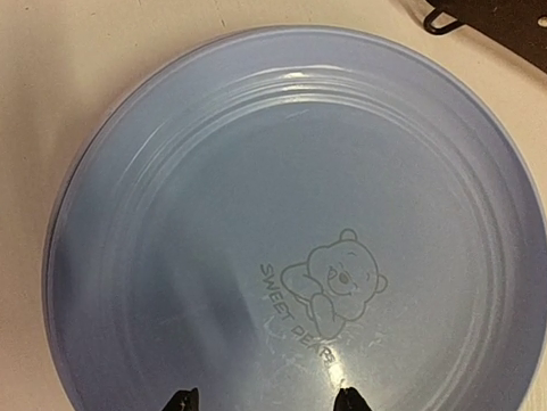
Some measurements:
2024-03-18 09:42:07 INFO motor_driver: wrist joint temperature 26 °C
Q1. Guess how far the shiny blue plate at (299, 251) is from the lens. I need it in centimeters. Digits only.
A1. 14.6

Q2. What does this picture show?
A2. A round blue plate with a cartoon bear design lies on a pale surface, with part of a dark object at the top right and two dark tips at the bottom edge.

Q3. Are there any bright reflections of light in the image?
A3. Yes, glare on the glossy surface

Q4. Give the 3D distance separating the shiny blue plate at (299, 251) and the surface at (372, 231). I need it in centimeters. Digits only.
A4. 3.2

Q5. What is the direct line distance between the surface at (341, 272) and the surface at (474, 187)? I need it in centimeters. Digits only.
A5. 7.5

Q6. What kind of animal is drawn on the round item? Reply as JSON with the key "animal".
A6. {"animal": "bear"}

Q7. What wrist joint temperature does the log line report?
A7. The log reports a wrist joint temperature of 26 °C.

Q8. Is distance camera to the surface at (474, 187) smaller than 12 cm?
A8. no

